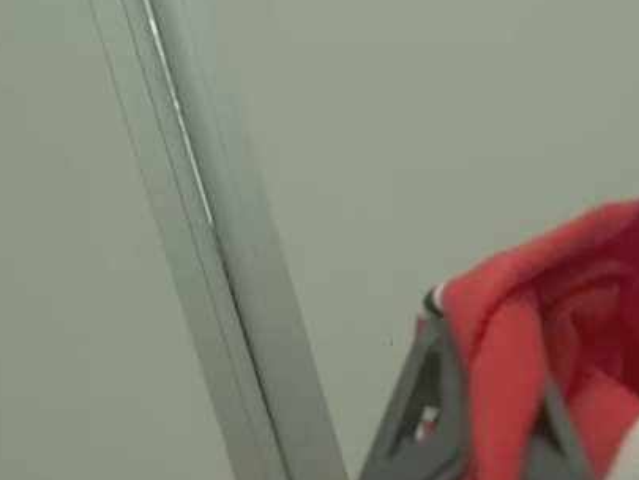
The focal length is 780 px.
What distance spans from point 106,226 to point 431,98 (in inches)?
8.14

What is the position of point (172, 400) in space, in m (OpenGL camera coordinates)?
(-0.078, -0.088, -0.441)

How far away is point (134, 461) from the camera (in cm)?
43.2

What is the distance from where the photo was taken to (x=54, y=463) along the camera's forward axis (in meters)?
0.422

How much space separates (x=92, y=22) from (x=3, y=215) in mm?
114

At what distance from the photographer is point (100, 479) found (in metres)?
0.427

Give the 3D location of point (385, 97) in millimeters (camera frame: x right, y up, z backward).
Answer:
(42, 88, -487)

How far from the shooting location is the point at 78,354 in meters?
0.432

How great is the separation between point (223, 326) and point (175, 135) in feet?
0.360

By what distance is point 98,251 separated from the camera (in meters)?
0.441

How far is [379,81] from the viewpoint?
488mm

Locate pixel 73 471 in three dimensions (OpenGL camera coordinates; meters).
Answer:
(-0.124, -0.120, -0.423)

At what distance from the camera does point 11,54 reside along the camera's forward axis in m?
0.442

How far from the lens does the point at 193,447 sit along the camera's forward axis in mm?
441

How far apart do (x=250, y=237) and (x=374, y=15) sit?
0.527 feet

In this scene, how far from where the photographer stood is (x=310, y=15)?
48.1cm
